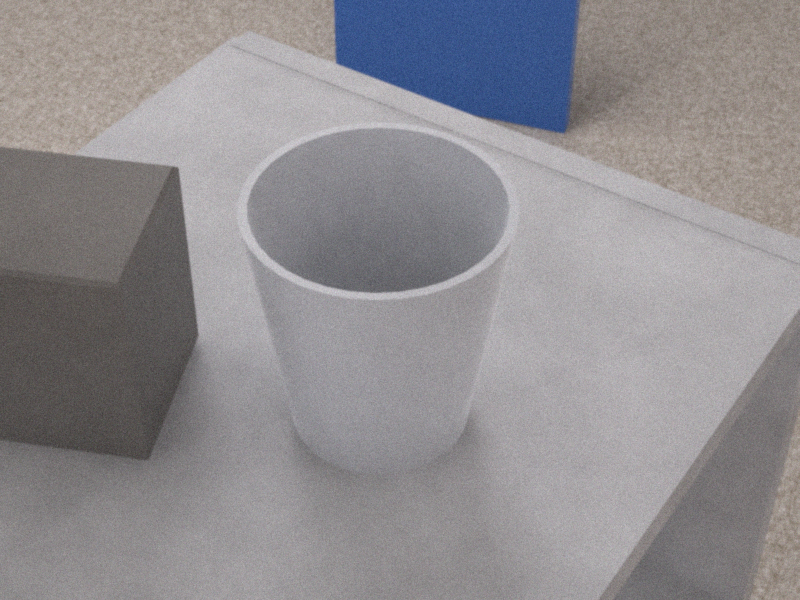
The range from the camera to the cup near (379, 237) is 0.516 m.
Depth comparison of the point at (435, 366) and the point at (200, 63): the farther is the point at (200, 63).
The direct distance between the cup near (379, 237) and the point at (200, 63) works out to 0.201 m.
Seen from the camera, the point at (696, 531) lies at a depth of 0.701 m.
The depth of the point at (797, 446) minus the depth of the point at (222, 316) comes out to 1.661 m.
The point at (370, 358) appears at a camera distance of 0.453 m.
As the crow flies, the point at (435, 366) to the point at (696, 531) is 0.282 m.
